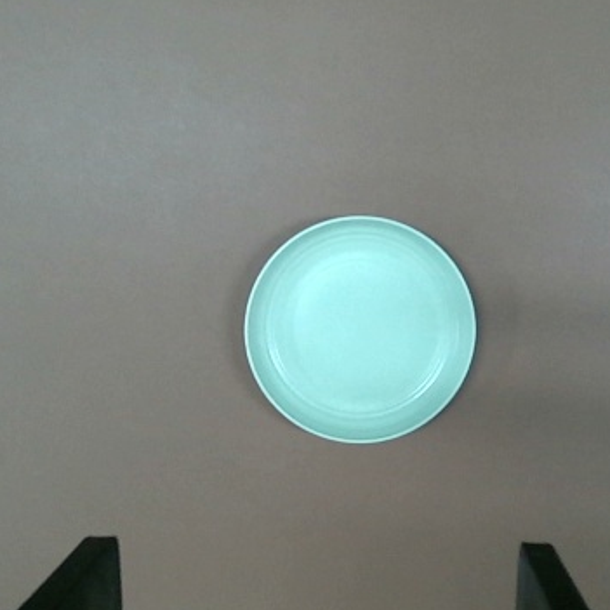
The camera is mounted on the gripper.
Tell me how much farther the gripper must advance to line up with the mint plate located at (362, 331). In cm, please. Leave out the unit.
44.4

